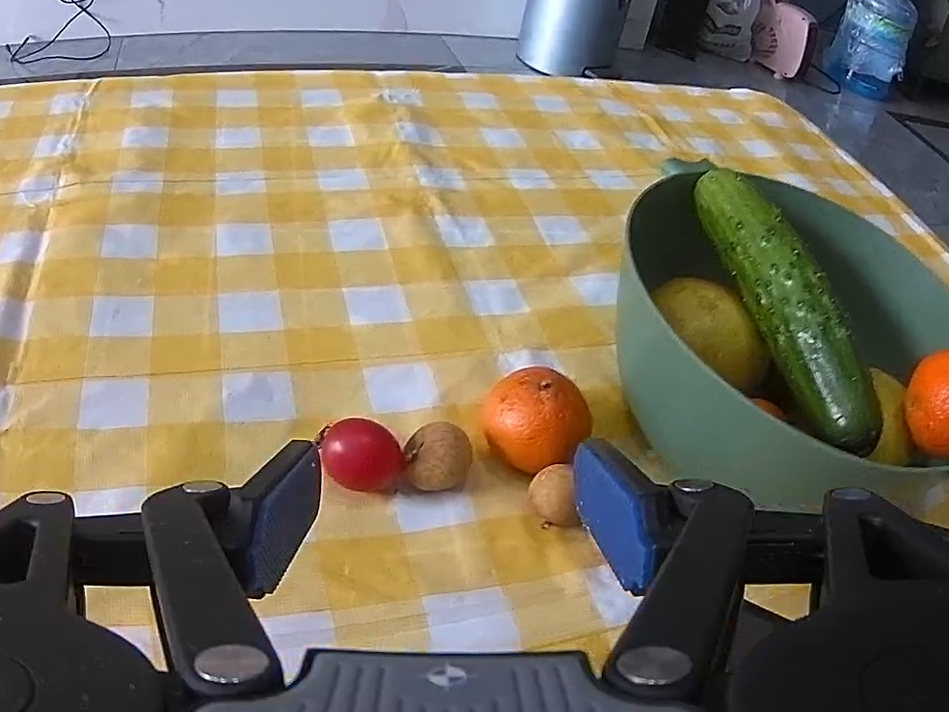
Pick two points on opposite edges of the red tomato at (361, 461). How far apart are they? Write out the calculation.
Physical span ~ 2.8 cm
Edge pixels: (361, 418), (361, 491)
Span in pixels = 491 - 418 = 73 px
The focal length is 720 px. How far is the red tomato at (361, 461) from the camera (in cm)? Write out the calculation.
Distance = focal length * physical span / span in pixels = 720 * 2.8 / 73 = 27.6 cm
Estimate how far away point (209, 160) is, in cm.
43.1
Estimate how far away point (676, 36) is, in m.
1.986
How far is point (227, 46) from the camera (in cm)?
154.7
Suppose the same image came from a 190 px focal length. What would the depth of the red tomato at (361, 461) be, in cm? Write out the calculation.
Distance = focal length * physical span / span in pixels = 190 * 2.8 / 73 = 7.3 cm
